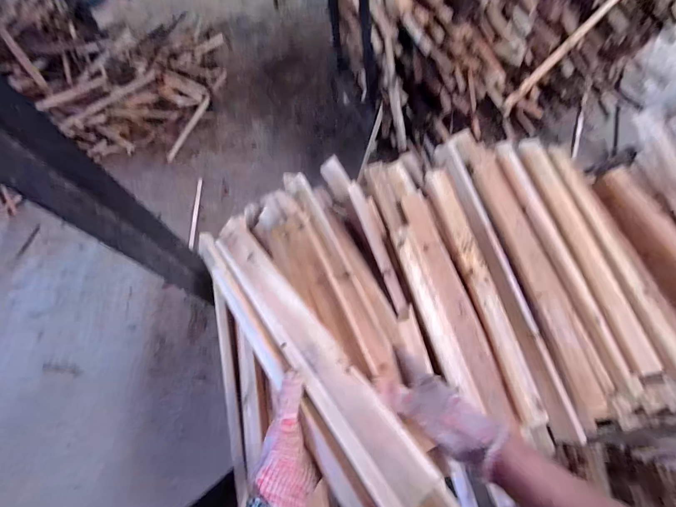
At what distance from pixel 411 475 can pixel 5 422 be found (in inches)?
66.67

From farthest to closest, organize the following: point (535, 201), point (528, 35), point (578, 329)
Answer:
1. point (528, 35)
2. point (535, 201)
3. point (578, 329)

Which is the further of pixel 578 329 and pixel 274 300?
pixel 578 329

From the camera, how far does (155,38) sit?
5.569 ft

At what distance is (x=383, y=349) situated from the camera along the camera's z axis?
45.4 cm

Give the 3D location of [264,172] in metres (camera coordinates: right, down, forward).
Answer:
(-0.375, -0.418, 1.630)

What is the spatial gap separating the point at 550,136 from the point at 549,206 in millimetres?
1321

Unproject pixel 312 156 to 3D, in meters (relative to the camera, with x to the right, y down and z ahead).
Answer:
(-0.134, -0.511, 1.667)

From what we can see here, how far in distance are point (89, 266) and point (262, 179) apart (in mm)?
893

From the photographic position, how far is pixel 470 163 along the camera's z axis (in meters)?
0.676

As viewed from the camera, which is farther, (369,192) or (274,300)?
(369,192)

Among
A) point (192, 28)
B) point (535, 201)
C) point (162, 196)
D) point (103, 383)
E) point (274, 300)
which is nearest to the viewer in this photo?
point (274, 300)

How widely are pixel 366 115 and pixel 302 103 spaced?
432 mm

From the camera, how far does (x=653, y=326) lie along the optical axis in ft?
1.867

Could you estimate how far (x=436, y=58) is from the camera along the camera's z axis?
3.267 feet

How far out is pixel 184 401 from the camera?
128.8 cm

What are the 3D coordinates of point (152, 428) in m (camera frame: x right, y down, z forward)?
(-0.733, 0.693, 1.254)

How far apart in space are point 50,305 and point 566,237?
1941 mm

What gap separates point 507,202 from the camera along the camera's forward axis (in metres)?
0.646

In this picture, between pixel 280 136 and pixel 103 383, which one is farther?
pixel 280 136

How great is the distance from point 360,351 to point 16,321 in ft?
5.843

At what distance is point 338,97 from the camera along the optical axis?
1692mm

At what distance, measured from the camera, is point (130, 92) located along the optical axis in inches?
63.30
